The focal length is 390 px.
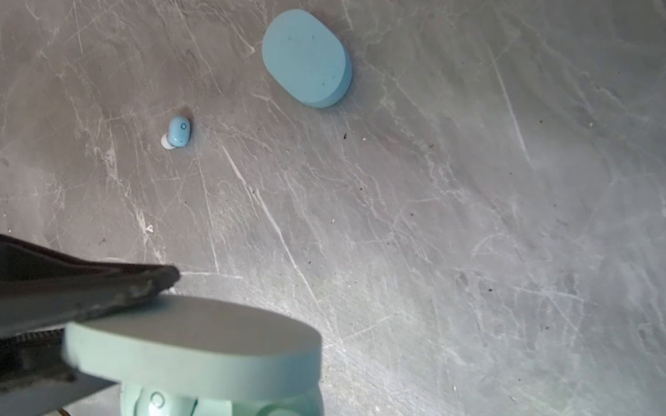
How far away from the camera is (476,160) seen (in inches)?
9.25

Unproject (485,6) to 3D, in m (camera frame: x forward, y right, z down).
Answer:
(0.233, 0.081, -0.103)

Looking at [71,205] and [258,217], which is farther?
[71,205]

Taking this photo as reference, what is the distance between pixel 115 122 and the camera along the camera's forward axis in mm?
310

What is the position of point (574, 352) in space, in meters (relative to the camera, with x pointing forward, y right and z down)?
(0.224, 0.125, 0.072)

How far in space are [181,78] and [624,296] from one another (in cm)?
30.2

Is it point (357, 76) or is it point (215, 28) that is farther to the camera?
point (215, 28)

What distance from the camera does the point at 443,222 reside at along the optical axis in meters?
0.240

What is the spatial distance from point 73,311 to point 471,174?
0.693ft

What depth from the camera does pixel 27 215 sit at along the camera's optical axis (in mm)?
344

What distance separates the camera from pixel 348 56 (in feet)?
0.793

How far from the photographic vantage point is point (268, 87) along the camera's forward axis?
27.0 centimetres

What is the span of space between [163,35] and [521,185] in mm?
267

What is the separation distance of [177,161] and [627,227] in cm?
28.0

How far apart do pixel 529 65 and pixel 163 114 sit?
24.6cm

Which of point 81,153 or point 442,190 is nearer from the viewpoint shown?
point 442,190

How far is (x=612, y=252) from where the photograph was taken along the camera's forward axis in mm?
219

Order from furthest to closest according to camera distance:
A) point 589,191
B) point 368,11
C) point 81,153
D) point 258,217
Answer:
point 81,153
point 258,217
point 368,11
point 589,191

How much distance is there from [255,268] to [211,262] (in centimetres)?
3.8

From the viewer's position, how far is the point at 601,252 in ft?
0.722

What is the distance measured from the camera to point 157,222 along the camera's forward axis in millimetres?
300

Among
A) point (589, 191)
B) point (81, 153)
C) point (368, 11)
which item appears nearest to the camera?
point (589, 191)

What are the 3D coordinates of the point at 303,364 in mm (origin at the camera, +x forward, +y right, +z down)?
(74, -6, 28)
